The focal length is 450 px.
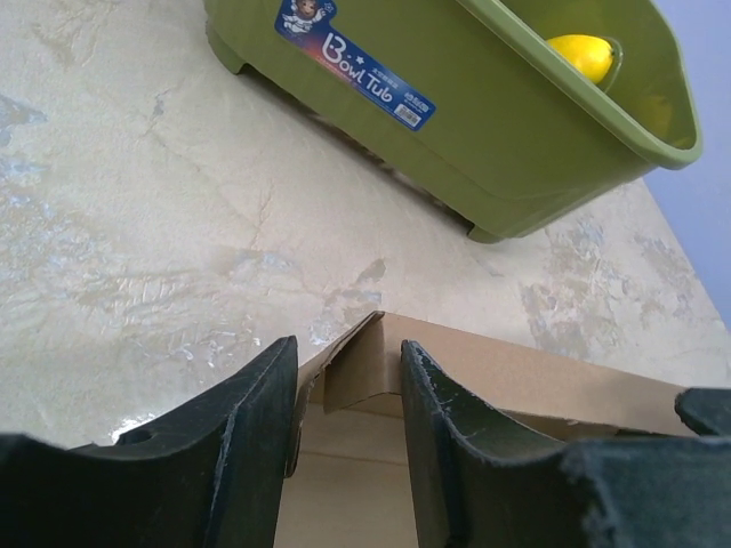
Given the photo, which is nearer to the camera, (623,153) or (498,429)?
(498,429)

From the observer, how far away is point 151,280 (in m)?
0.25

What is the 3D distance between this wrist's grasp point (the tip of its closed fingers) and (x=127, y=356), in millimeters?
147

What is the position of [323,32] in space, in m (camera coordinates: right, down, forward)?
(-0.032, -0.158, 0.284)

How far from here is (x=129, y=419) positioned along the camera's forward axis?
22.0cm

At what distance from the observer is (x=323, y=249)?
322mm

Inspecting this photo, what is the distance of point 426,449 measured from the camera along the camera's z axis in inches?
3.36

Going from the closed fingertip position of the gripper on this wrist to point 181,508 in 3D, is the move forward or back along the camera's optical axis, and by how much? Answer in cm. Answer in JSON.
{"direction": "back", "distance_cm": 9.3}

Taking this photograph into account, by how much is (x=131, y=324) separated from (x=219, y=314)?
47mm

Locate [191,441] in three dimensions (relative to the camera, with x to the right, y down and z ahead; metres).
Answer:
(-0.029, 0.026, 0.069)

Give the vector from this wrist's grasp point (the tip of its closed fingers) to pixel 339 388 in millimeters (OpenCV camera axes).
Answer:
(-6, 24, 44)

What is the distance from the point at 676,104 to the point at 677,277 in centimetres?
32.0

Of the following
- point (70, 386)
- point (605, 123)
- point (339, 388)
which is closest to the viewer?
point (339, 388)

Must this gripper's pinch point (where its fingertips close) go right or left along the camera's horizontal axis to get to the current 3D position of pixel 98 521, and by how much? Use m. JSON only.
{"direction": "left", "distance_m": 0.019}

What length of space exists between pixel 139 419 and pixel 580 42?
47.0 cm

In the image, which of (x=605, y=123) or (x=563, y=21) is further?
(x=563, y=21)

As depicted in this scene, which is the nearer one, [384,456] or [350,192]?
[384,456]

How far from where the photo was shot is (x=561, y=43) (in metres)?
0.43

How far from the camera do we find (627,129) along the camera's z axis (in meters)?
0.26

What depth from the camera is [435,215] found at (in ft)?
1.31

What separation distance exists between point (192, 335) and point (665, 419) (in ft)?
0.83

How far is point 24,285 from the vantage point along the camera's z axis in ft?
0.73

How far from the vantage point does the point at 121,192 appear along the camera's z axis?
0.870 ft

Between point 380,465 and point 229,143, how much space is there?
24.3 cm

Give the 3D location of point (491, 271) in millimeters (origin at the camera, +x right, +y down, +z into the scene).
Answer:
(108, -6, 405)

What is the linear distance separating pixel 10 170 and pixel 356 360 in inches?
8.66

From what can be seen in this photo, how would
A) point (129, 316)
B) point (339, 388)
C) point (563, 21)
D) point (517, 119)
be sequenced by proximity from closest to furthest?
1. point (339, 388)
2. point (129, 316)
3. point (517, 119)
4. point (563, 21)
